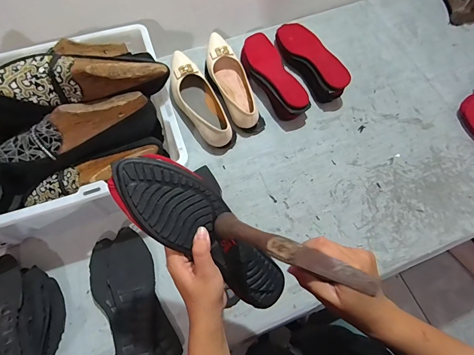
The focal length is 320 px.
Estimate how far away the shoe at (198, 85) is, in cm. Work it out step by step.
Edge pixels: (172, 56), (231, 142)
Physical size across the view ≈ 23.3 cm
Size in the image = √((231 − 172)² + (142 − 56)²) = 104 px
Depth = focal length × physical size ÷ size in the image = 320 × 23.3 ÷ 104 = 71.7 cm
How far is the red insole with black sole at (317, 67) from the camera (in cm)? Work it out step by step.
Edge pixels: (282, 24), (339, 97)
Physical size across the view ≈ 22.5 cm
Size in the image = √((339 − 282)² + (97 − 24)²) = 93 px
Depth = focal length × physical size ÷ size in the image = 320 × 22.5 ÷ 93 = 77.4 cm
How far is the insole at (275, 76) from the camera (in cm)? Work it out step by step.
Edge pixels: (247, 38), (299, 115)
Physical size across the view ≈ 22.1 cm
Size in the image = √((299 − 247)² + (115 − 38)²) = 93 px
Depth = focal length × physical size ÷ size in the image = 320 × 22.1 ÷ 93 = 76.0 cm
